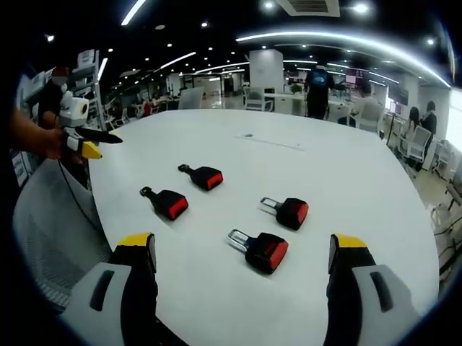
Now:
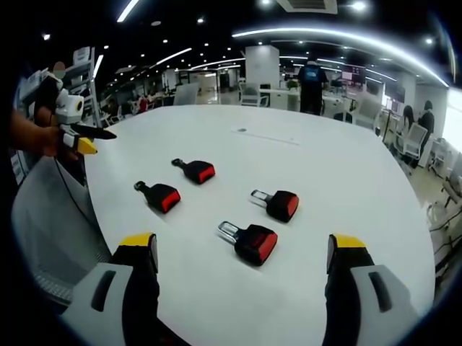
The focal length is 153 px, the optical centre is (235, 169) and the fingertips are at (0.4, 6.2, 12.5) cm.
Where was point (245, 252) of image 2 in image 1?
[256, 260]
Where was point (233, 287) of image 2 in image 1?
[243, 295]
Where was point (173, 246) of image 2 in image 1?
[181, 253]
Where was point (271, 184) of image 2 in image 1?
[280, 190]
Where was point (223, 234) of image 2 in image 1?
[233, 243]
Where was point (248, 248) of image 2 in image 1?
[260, 256]
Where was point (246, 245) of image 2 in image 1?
[257, 254]
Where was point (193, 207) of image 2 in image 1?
[201, 214]
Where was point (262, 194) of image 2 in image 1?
[271, 201]
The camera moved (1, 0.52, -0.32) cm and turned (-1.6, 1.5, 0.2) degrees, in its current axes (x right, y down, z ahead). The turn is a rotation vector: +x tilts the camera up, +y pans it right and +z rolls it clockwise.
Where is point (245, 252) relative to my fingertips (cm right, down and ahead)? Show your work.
Same point in image 1: (256, 260)
Lens distortion: too large to triangulate
Depth by eye ≈ 18.0 cm
Right of the camera ≈ 1.2 cm
Down from the camera ≈ 10.9 cm
Offset = (right, down, depth) - fingertips = (1.2, 10.9, 18.0) - (0.4, 6.2, 12.5) = (0.8, 4.7, 5.5) cm
Would the fingertips close on that exact spot? no
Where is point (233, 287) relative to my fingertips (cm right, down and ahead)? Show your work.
Same point in image 1: (243, 295)
Lens distortion: too large to triangulate
Depth by eye ≈ 15.3 cm
Right of the camera ≈ -0.3 cm
Down from the camera ≈ 15.1 cm
Offset = (right, down, depth) - fingertips = (-0.3, 15.1, 15.3) - (0.4, 6.2, 12.5) = (-0.7, 8.9, 2.8) cm
Would the fingertips close on that exact spot? no
